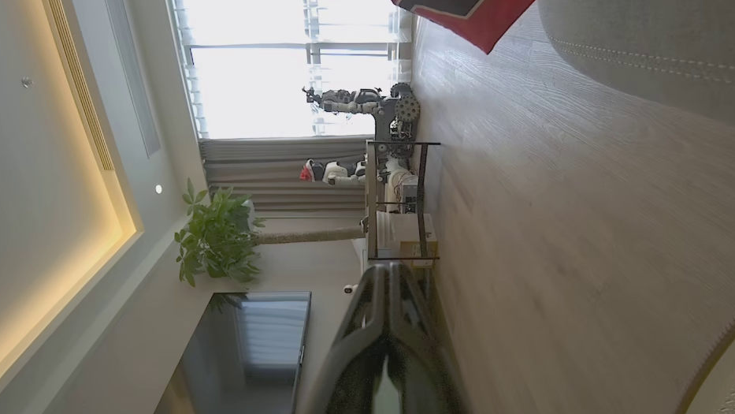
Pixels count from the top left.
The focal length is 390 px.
Query: Estimate, in the real 3D scene, the distance from pixel (350,127) to pixel (228,321). A rough figure will do.
Result: 2.1 metres
Query: Could you work out the distance between pixel (146,41) and pixel (98,290)? A rough figure will do.
Result: 2.2 metres
Query: What's the z-distance of pixel (98,290) from the camera? A rough figure will do.
Result: 2.9 metres
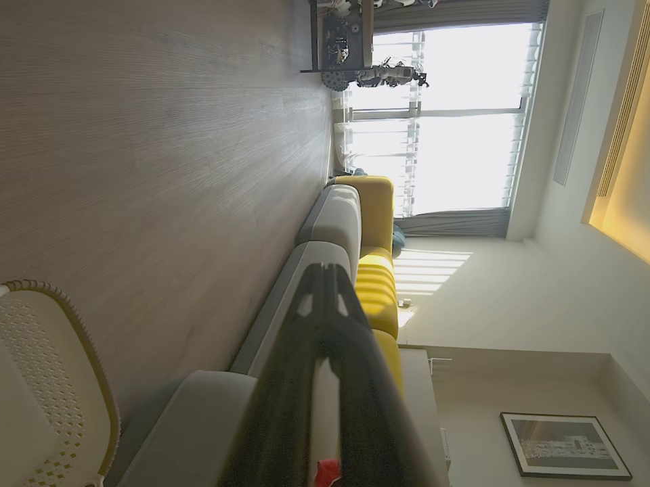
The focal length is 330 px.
Query: Estimate, in the real 3D scene, the distance from pixel (203,118) to pixel (579,200). A rough figure will do.
Result: 3.5 metres
Query: Could you work out the distance between pixel (599,383) and pixel (279,90)? A rough figure will do.
Result: 3.0 metres
Query: What's the z-distance of pixel (364,210) from the camera? A rough figure will do.
Result: 3.0 metres
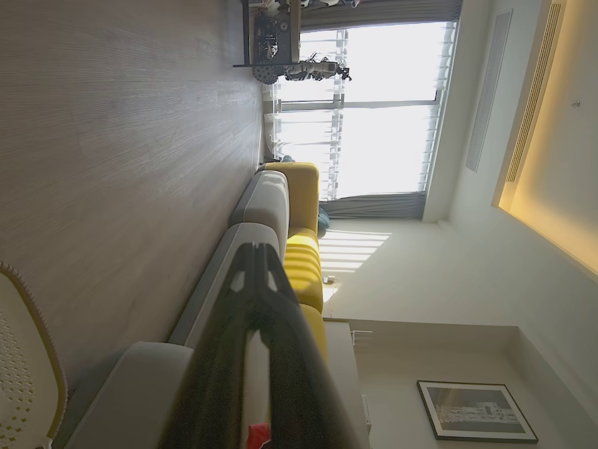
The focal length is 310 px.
Query: Estimate, in the real 3D scene, the distance from pixel (413,280) to pixel (165,53). A rough figure will do.
Result: 2.7 metres
Query: Could you work out the distance between pixel (327,20) and pixel (306,37)? A rough figure will do.
Result: 0.3 metres
Query: What's the z-distance of pixel (327,20) from the camera? A rough figure will do.
Result: 3.1 metres
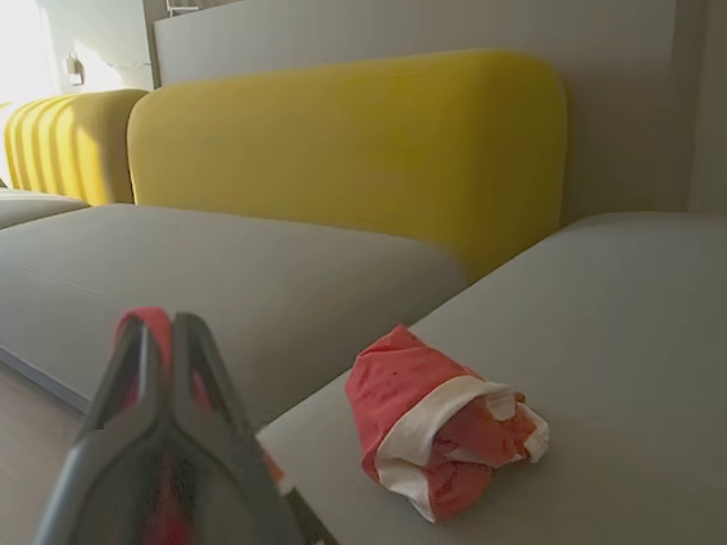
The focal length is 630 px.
Query: Estimate, in the real 3D scene, the distance from pixel (135,164) to pixel (526,41). A rough figure will do.
Result: 1.1 metres
Query: Could you work out the distance between pixel (619,31) and pixel (391,481)? A rough figure will do.
Result: 1.0 metres
Query: What's the z-distance of pixel (626,490) from the camera? A rough figure will do.
Result: 0.5 metres
